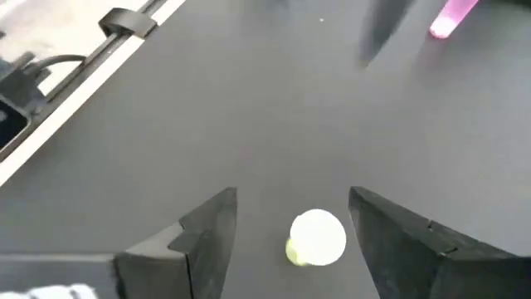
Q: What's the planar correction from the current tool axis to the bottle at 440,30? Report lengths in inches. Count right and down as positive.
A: [+7.0, -3.0]
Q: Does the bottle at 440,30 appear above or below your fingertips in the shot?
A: above
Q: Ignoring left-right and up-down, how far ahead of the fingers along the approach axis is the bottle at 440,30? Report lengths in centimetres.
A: 22.4
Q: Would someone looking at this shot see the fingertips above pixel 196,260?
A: yes
